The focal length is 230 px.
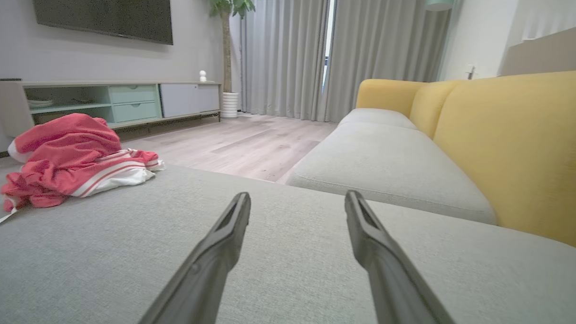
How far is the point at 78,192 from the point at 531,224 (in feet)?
2.960

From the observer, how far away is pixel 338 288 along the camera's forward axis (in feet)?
0.775

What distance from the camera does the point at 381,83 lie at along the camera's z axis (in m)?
2.594

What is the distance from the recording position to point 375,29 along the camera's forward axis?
126.45 inches

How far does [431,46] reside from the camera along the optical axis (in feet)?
9.995

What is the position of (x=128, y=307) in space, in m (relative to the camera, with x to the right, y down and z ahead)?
(-0.153, 0.140, 0.213)

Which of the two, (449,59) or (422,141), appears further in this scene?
(449,59)

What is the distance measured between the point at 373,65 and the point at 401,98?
1067 millimetres

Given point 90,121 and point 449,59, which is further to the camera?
point 449,59

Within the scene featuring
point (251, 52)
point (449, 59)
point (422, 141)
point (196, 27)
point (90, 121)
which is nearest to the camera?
point (90, 121)

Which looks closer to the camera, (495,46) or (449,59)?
(495,46)

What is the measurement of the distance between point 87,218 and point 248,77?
3954 millimetres

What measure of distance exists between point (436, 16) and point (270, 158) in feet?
9.508

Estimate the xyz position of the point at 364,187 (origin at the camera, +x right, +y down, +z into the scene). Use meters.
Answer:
(0.203, 0.068, 0.611)

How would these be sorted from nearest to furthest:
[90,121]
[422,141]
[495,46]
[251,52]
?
[90,121], [422,141], [495,46], [251,52]

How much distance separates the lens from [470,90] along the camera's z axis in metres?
1.046

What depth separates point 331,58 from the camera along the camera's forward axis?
3503mm

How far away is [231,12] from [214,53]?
1.879ft

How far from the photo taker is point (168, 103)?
7.707 ft

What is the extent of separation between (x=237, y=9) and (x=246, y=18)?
0.830 metres

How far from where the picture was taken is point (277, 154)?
77.59 inches

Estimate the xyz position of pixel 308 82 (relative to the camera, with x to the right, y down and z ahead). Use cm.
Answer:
(31.9, -121.3, 369.6)

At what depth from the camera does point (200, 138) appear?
7.721 feet
